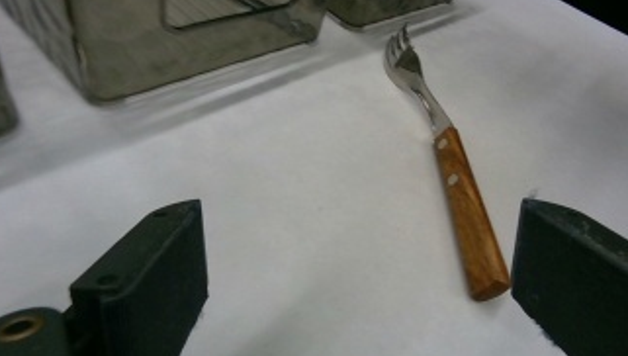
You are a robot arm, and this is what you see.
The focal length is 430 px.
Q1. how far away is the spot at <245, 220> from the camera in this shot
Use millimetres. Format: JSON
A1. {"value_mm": 174}

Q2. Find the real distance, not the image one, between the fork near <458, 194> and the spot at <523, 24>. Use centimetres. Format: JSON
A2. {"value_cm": 28.3}

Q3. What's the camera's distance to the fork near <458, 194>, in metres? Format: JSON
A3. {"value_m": 0.200}

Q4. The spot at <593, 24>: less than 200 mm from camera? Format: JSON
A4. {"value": false}

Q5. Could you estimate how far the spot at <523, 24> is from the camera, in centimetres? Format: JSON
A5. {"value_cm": 40.0}

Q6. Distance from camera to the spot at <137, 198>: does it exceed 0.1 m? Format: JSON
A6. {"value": true}

